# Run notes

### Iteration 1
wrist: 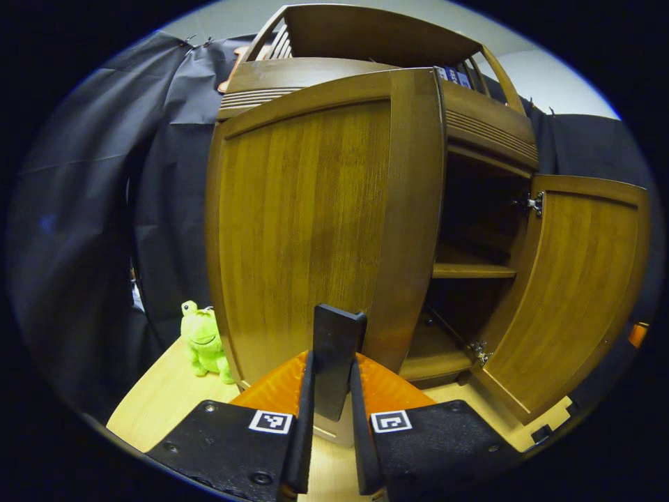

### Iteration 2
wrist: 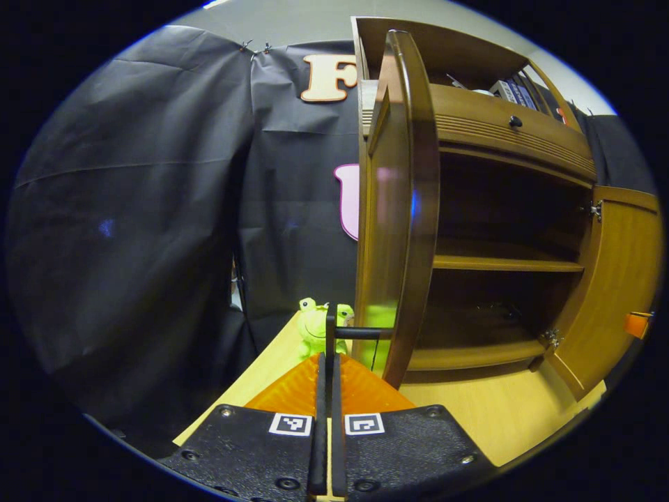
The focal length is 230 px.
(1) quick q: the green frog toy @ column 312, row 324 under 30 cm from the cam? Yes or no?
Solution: No
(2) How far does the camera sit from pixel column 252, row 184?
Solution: 61.2 cm
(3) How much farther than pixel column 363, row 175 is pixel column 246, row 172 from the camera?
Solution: 26.6 cm
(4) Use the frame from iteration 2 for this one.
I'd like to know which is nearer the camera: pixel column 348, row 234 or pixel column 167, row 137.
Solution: Pixel column 167, row 137
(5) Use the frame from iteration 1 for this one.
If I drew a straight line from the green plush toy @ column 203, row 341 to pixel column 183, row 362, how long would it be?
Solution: 18.2 cm
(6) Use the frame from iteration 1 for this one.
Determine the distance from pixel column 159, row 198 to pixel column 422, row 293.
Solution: 68.6 cm
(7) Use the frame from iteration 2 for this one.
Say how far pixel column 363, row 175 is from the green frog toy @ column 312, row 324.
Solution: 37.5 cm
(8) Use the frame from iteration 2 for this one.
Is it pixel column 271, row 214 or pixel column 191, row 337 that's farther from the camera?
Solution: Pixel column 271, row 214
